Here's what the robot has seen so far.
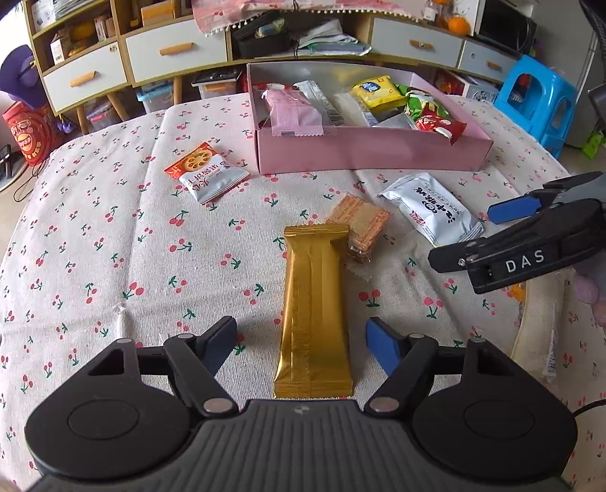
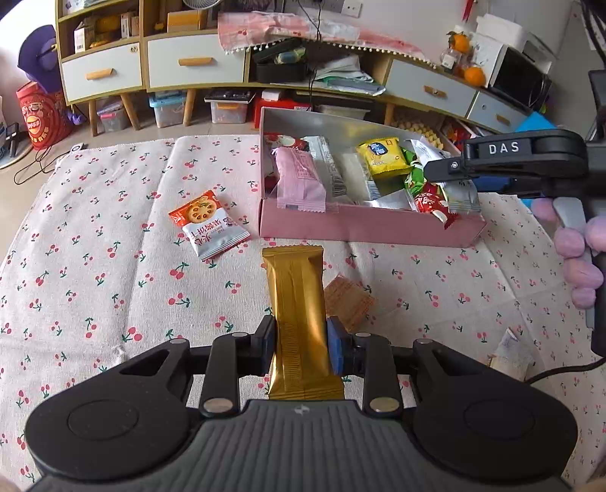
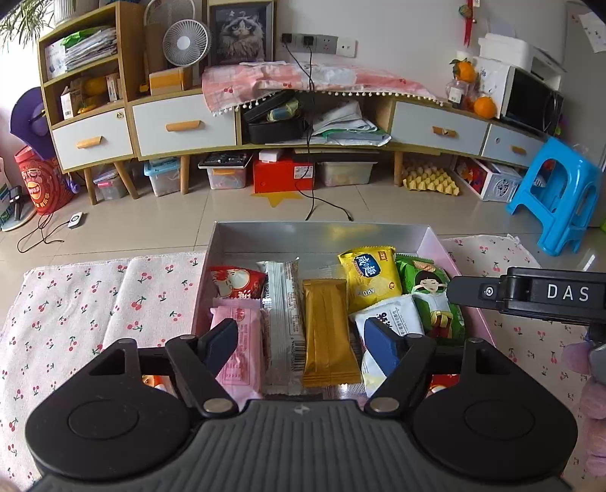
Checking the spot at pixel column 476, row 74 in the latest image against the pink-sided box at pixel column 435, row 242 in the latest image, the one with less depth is the pink-sided box at pixel column 435, row 242 in the latest image.
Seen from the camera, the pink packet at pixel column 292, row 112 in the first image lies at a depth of 0.198 metres.
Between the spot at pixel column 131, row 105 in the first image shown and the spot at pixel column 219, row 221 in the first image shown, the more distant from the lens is the spot at pixel column 131, row 105 in the first image shown.
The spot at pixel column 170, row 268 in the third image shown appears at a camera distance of 0.297 metres.
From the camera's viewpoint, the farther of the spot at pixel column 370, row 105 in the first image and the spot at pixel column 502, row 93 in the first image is the spot at pixel column 502, row 93 in the first image.
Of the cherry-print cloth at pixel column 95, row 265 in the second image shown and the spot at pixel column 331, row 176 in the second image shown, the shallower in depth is the cherry-print cloth at pixel column 95, row 265 in the second image shown.
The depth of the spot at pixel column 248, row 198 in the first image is 0.217 metres.
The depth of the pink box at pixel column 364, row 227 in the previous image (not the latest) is 0.255 metres.
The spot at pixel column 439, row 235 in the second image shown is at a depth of 0.276 metres.
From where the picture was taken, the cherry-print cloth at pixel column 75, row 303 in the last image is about 0.249 metres away.
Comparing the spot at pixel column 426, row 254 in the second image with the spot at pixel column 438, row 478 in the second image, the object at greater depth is the spot at pixel column 426, row 254 in the second image.
